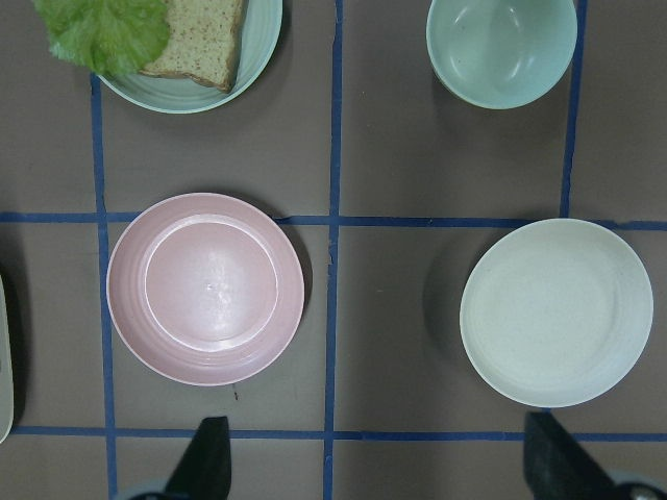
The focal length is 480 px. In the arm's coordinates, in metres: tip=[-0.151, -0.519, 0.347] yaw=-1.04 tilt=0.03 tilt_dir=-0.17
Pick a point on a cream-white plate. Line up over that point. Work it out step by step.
Cream-white plate: pixel (556, 313)
Spot straight below the gripper: (343, 275)
Offset right in the image ≈ 0.226 m
Offset up in the image ≈ -0.044 m
Image right, in the arm's axes = (cos(yaw), sin(yaw)) = (cos(-1.04), sin(-1.04)) = (0.506, -0.862)
Image up, in the arm's axes = (-sin(yaw), cos(yaw)) = (0.862, 0.506)
Move = offset right × image right + offset up × image up = 0.226 × (0.506, -0.862) + (-0.044) × (0.862, 0.506) = (0.076, -0.217) m
New position = tip + move = (-0.151, -0.519) + (0.076, -0.217) = (-0.075, -0.736) m
Length of the move = √(0.076² + (-0.217)²) = 0.230 m
Lined up before moving (within 0.02 m)? 0.230 ≥ 0.02, so no
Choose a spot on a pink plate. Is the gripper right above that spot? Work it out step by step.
Pink plate: pixel (204, 288)
Spot straight below the gripper: (343, 275)
Offset right in the image ≈ -0.147 m
Offset up in the image ≈ -0.010 m
Image right, in the arm's axes = (cos(yaw), sin(yaw)) = (cos(-1.04), sin(-1.04)) = (0.506, -0.862)
Image up, in the arm's axes = (-sin(yaw), cos(yaw)) = (0.862, 0.506)
Move = offset right × image right + offset up × image up = -0.147 × (0.506, -0.862) + (-0.010) × (0.862, 0.506) = (-0.083, 0.122) m
New position = tip + move = (-0.151, -0.519) + (-0.083, 0.122) = (-0.234, -0.397) m
Length of the move = √((-0.083)² + 0.122²) = 0.148 m
Lined up (within 0.02 m)? 0.148 ≥ 0.02, so no
